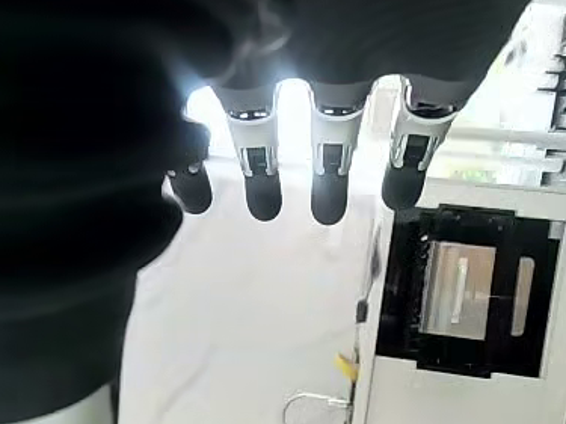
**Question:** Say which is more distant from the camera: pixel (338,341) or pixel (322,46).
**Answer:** pixel (338,341)

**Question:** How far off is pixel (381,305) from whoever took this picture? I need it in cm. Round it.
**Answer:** 164 cm

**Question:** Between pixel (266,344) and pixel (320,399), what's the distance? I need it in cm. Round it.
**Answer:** 36 cm

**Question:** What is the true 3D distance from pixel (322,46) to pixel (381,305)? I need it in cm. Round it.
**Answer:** 165 cm

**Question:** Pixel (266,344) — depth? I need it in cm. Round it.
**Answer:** 218 cm

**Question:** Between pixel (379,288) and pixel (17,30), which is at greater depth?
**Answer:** pixel (379,288)

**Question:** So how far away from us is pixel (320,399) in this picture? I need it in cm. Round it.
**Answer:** 212 cm

